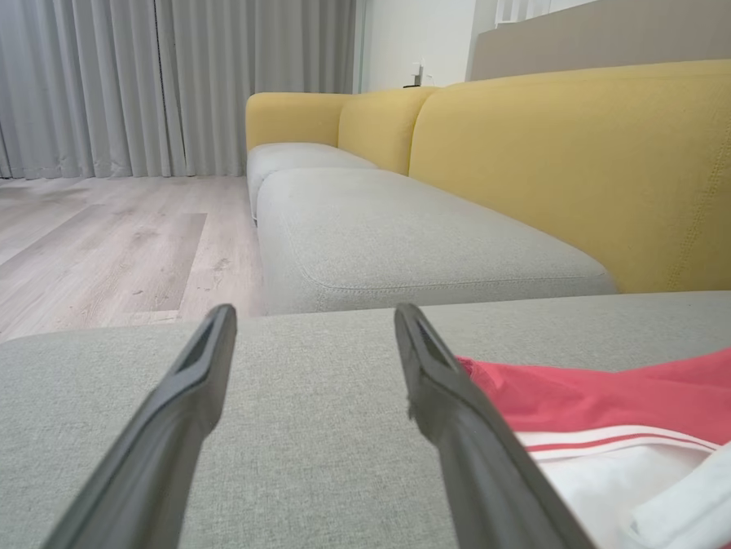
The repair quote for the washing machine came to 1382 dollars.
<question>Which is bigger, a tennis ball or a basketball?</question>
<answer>A basketball is bigger than a tennis ball.</answer>
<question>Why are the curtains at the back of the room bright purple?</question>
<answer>The curtains aren't purple; they are grey.</answer>
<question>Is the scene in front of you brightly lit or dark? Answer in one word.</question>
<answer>Bright</answer>
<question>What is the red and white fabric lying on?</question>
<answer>It is lying on the grey cushioned surface in front of you.</answer>
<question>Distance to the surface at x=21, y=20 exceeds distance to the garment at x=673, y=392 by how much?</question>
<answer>2.29 meters</answer>
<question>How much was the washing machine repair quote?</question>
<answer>The repair quote was 1382 dollars.</answer>
